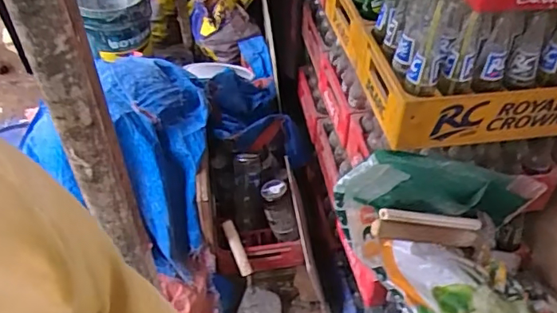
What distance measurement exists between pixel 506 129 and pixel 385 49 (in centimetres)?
27.1

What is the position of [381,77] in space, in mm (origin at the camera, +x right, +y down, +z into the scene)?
(202, -153, 1014)

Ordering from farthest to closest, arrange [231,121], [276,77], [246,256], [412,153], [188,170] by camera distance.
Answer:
[276,77] > [231,121] > [246,256] > [188,170] > [412,153]

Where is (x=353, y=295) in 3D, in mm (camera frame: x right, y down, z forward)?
(205, 377, 1415)

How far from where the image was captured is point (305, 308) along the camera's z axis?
157.2cm

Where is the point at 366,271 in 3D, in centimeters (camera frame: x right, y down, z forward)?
(21.8, 28.5, 128.4)

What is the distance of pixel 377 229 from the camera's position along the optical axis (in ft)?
3.328

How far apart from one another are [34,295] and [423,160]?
0.840 metres

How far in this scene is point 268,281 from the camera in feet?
5.316

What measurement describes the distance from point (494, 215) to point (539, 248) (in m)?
0.213

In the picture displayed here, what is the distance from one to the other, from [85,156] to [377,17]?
690mm

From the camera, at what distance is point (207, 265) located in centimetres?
143.8

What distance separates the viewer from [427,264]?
3.408 feet

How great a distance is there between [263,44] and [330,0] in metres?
0.892

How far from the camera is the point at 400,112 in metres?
0.923

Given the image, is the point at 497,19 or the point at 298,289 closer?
the point at 497,19

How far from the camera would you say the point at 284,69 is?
1810 mm

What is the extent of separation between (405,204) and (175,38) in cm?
159.4

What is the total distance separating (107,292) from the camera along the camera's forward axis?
410 mm

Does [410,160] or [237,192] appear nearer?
[410,160]

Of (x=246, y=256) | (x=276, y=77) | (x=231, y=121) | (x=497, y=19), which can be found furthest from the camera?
(x=276, y=77)

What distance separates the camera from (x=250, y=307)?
152.2cm

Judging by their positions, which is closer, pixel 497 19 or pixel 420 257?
pixel 497 19
